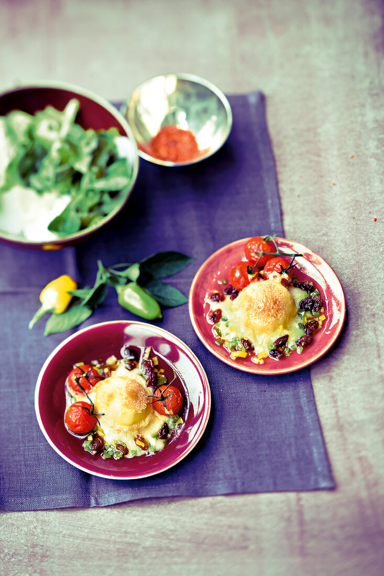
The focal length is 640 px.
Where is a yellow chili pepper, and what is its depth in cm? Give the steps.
Location: (55, 297)
Opposite edges: (29, 328), (72, 278)
Size in the image = √((72 - 29)² + (328 - 278)²) = 66 px
Real size ≈ 6.2 cm
Distance = focal length × real size / size in the image = 640 × 6.2 / 66 = 60.1 cm
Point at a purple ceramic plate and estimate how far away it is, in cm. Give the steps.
Location: (103, 349)
Opposite edges: (36, 391), (209, 400)
Size in the image = √((209 - 36)² + (400 - 391)²) = 173 px
Real size ≈ 15.2 cm
Distance = focal length × real size / size in the image = 640 × 15.2 / 173 = 56.2 cm
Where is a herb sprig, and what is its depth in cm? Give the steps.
Location: (120, 278)
Opposite edges: (46, 323), (194, 258)
Size in the image = √((194 - 46)² + (323 - 258)²) = 162 px
Real size ≈ 15.5 cm
Distance = focal length × real size / size in the image = 640 × 15.5 / 162 = 61.2 cm
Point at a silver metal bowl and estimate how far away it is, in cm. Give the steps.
Location: (179, 113)
Opposite edges: (121, 107), (230, 119)
Size in the image = √((230 - 121)² + (119 - 107)²) = 110 px
Real size ≈ 11.5 cm
Distance = focal length × real size / size in the image = 640 × 11.5 / 110 = 66.9 cm
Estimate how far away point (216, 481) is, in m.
0.545
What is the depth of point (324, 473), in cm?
53.5
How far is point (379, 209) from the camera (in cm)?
61.2
